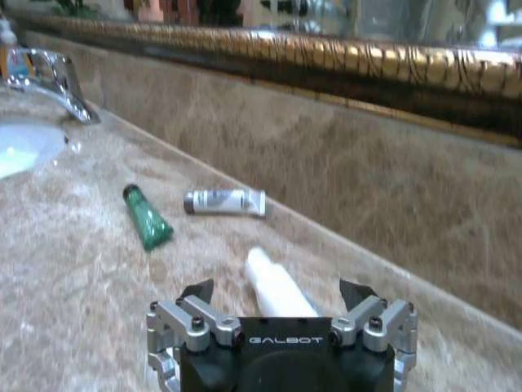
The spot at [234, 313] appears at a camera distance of 25.6 centimetres.
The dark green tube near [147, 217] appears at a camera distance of 33.9 centimetres.
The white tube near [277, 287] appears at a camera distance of 23.1 centimetres.
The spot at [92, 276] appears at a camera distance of 28.6 centimetres.
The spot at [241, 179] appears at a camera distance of 44.0 centimetres.
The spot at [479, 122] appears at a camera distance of 22.6 centimetres.
